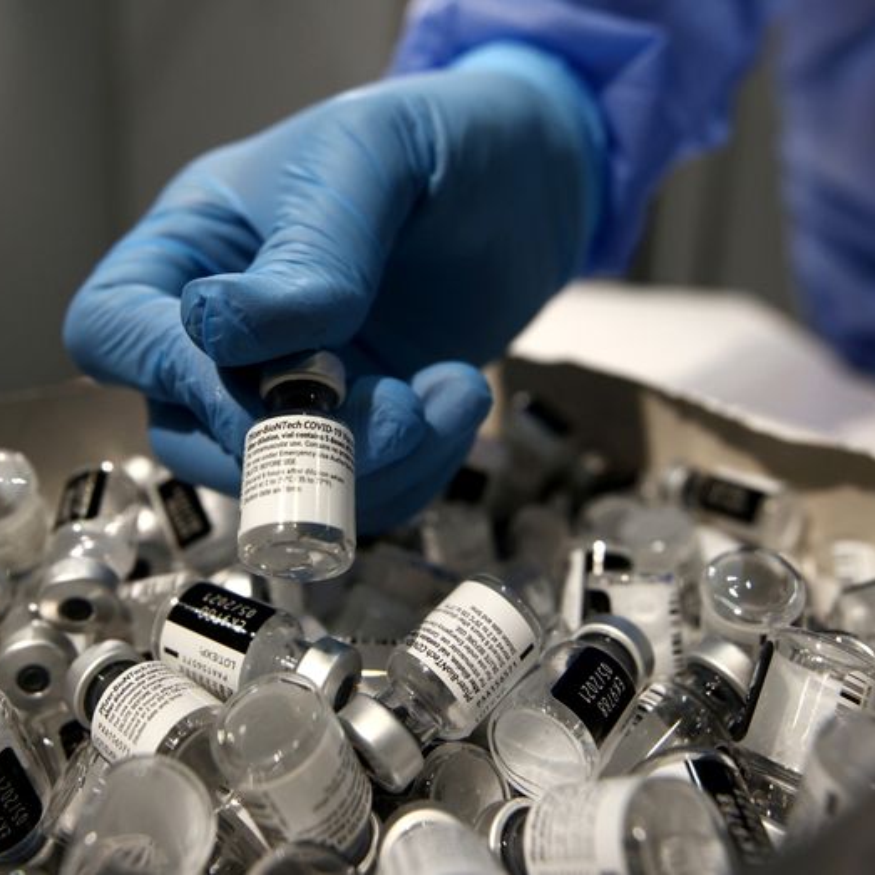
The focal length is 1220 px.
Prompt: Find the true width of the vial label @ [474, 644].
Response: About 16 mm, judging by the image.

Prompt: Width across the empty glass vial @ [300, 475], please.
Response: I'd estimate 14 mm.

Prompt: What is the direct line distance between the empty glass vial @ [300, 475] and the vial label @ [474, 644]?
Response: Close to 35 mm.

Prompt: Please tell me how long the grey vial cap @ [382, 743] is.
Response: It's 14 mm long.

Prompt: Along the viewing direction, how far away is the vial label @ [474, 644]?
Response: Maybe 166 mm.

